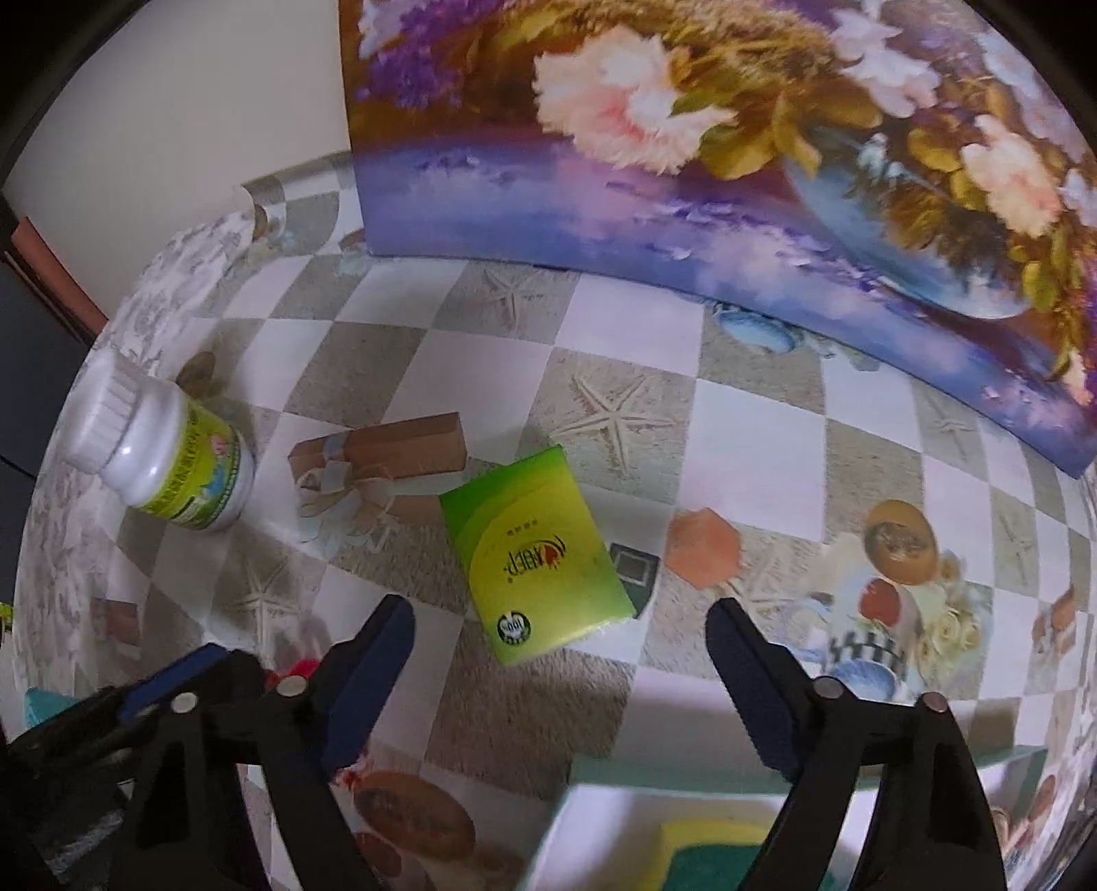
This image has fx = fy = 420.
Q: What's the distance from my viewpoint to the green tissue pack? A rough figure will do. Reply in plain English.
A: Around 13 cm.
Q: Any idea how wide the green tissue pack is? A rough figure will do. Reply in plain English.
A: Around 5 cm across.
